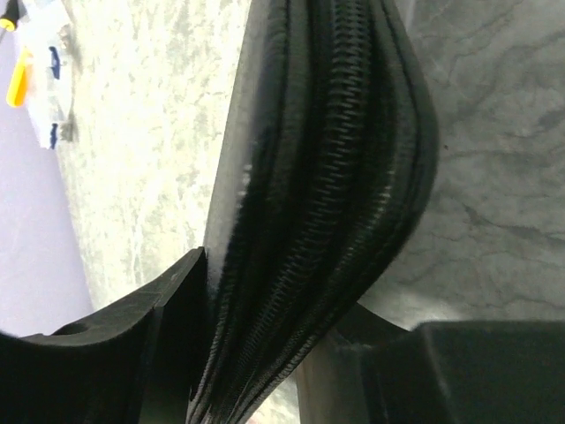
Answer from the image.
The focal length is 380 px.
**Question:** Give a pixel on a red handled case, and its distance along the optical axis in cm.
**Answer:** The camera can't see the red handled case from here.

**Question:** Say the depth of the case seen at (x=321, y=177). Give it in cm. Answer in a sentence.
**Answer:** Measured from the camera, the case seen at (x=321, y=177) is 8.6 cm away.

